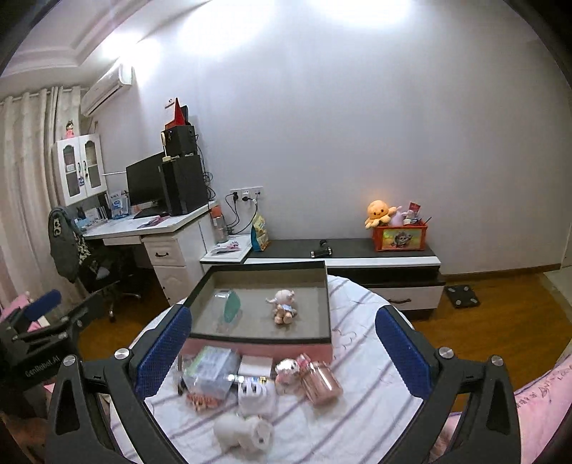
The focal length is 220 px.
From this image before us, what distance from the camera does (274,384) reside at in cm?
26.0

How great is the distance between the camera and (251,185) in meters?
1.459

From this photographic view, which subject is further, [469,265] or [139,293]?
[139,293]

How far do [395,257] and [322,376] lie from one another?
3.497 feet

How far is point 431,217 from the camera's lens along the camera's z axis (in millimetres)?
1248

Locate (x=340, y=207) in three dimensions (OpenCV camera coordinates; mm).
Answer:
(381, -241, 1384)

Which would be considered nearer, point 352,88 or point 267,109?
point 352,88

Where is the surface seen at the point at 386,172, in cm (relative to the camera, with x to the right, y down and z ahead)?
(65.5, -45.4, 121.9)

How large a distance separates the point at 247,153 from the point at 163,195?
71.7cm

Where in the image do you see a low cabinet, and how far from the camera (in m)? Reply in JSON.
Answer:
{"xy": [375, 253], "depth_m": 1.202}

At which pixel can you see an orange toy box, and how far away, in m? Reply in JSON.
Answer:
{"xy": [399, 237], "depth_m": 1.161}

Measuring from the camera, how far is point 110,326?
1.348 m

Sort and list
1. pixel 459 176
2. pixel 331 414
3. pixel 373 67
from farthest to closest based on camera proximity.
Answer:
pixel 459 176, pixel 373 67, pixel 331 414

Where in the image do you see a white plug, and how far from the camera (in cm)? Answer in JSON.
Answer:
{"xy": [256, 393], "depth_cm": 22.1}

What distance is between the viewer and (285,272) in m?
0.510

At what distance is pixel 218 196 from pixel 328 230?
821 mm

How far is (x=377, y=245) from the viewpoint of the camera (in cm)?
123.7

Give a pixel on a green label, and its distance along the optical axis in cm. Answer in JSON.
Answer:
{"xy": [211, 369], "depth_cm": 25.3}

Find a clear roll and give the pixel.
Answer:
(229, 303)

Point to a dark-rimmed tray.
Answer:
(259, 337)

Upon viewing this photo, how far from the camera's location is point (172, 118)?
43.69 inches

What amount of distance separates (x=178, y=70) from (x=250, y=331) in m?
1.887

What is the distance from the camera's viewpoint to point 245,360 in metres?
0.304
